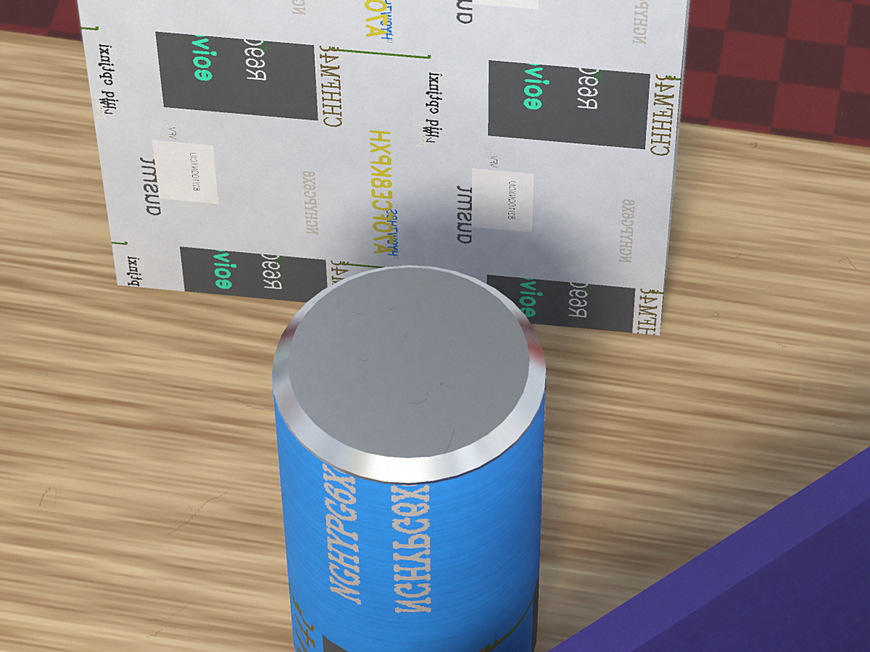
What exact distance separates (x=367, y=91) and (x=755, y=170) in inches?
6.26

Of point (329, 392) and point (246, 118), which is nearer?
point (329, 392)

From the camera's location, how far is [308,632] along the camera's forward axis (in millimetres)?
794

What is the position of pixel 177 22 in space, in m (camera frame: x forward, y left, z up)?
(0.815, 0.069, 0.081)

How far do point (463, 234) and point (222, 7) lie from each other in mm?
106

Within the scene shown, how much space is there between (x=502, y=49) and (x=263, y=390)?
137 millimetres

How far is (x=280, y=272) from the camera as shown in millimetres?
893

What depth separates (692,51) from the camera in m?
2.00

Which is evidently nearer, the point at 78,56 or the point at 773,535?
the point at 773,535

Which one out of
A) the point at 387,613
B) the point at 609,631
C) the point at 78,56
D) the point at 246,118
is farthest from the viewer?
the point at 78,56

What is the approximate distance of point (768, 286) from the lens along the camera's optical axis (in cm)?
90.6

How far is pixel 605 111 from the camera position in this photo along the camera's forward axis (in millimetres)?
822

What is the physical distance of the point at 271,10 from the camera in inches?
31.77

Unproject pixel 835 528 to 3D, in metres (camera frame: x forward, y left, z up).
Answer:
(0.712, -0.093, -0.047)

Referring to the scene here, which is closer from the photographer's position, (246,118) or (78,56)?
(246,118)

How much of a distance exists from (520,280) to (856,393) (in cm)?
10.2

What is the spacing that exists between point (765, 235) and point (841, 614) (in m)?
0.20

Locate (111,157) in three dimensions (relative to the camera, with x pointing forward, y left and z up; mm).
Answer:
(862, 91, 47)

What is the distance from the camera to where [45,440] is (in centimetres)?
87.3

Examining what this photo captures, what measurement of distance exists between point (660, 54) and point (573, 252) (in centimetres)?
8.6

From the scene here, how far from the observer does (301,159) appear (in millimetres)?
853

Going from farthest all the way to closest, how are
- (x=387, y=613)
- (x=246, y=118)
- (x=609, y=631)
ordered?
(x=246, y=118) > (x=387, y=613) > (x=609, y=631)

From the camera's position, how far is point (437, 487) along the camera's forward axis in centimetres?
71.9
